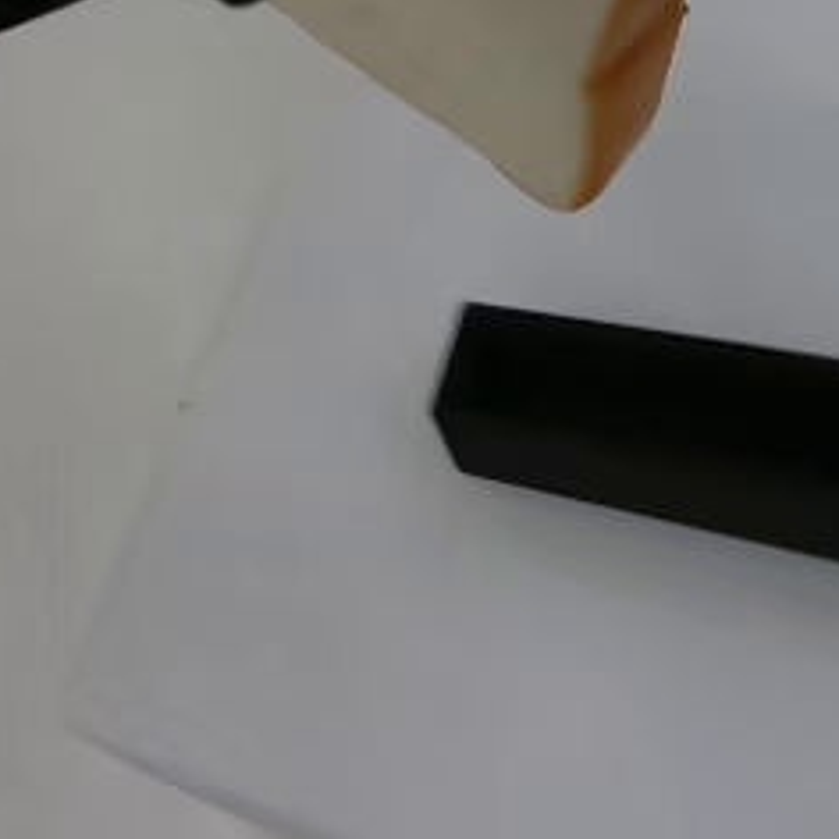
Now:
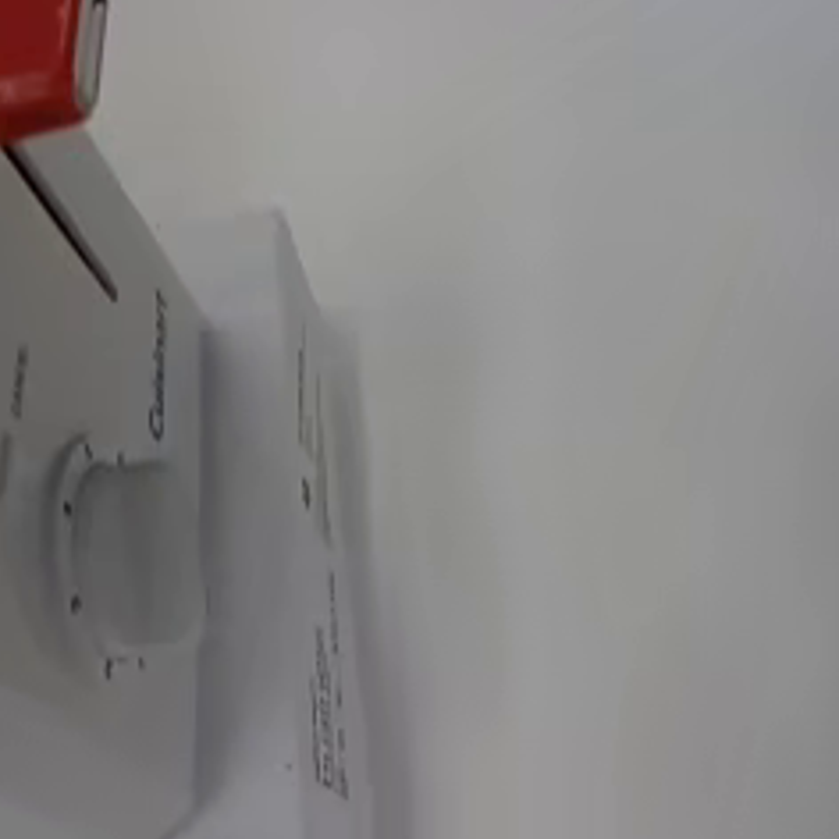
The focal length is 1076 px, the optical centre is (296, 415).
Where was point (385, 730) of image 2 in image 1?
out of view
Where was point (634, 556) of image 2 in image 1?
[46, 518]
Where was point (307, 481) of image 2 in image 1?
out of view
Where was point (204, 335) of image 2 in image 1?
out of view
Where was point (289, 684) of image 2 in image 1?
out of view
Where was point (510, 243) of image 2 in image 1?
out of view
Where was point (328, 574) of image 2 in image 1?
out of view
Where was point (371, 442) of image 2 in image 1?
out of view
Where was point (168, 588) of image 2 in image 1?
out of view
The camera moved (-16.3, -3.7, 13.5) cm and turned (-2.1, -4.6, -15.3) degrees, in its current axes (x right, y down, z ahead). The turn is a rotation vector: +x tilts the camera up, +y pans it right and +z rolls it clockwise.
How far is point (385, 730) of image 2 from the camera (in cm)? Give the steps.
In image 1: out of view, so can't triangulate
Depth by eye ≈ 29.3 cm
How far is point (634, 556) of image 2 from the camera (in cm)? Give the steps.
In image 1: (46, 518)
Lens distortion: small
With the camera's turn undone = (46, 518) rotated by (2.1, 4.6, 15.3) degrees = (122, 420)
Shift in x = 122 − 634 = -512 px
Pixels from centre = 122 − 296 = -174 px
Depth = (focal length × move right − pixels from centre × move ahead) ÷ shift = (1076 × (-16.3) − (-174) × 13.5) ÷ (-512) = (-17538.8 − (-2349)) ÷ (-512) = -15189.8 ÷ (-512) = 29.7 cm
